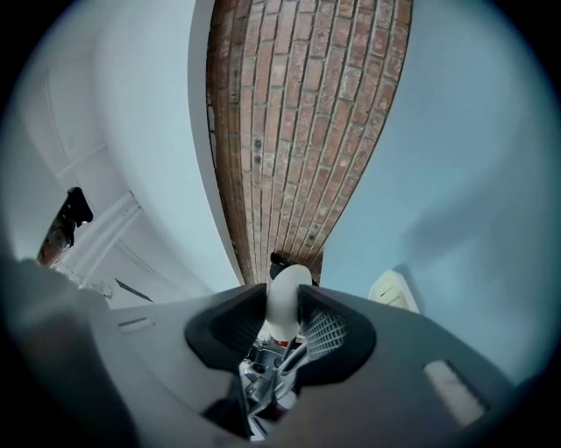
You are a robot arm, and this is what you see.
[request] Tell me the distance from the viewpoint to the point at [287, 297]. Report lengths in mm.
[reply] 95 millimetres
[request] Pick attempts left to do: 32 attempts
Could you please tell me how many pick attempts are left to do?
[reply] 32 attempts
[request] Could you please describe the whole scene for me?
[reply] A wide, round-edged view shows a gripper with dark fingers around a rounded white object above a grey surface. Behind it are a strip of red-brown brick wall, a pale blue-grey wall and a white area on the left. A cluttered patch of shiny and dark items is visible near the bottom, between and below the fingers.
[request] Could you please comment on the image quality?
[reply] Somewhat blurry, with fisheye distortion and dark corners.
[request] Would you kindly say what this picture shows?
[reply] It shows a fisheye view of a dark-fingered gripper at a rounded white object, with a brick wall and pale walls behind.
